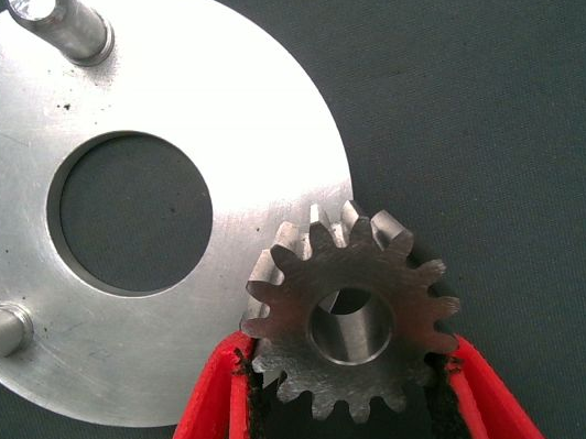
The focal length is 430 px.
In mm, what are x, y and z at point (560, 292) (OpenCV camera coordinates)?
(91, 25, 139)

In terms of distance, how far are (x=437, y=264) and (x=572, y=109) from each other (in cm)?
10.1

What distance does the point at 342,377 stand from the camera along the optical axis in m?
0.079

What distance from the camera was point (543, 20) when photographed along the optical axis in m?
0.136

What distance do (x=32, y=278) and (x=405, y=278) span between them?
11.6cm

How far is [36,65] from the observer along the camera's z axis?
0.128m

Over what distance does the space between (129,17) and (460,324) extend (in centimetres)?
14.1

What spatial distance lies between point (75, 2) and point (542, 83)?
0.138 metres

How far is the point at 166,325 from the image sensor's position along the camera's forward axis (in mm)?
133

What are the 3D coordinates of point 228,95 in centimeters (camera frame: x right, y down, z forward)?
(-1.9, -3.7, 13.0)

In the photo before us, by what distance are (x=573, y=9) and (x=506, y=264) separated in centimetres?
8.5

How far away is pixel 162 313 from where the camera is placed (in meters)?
0.133

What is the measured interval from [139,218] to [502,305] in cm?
12.3

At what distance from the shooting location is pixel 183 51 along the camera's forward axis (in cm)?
12.9

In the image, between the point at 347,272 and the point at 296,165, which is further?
the point at 296,165

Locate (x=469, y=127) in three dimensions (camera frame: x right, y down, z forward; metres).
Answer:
(0.057, -0.030, 0.136)

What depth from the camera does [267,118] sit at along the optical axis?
130 millimetres

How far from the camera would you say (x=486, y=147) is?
13.7cm

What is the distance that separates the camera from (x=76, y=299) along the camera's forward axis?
0.132 m

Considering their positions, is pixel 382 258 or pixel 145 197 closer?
pixel 382 258
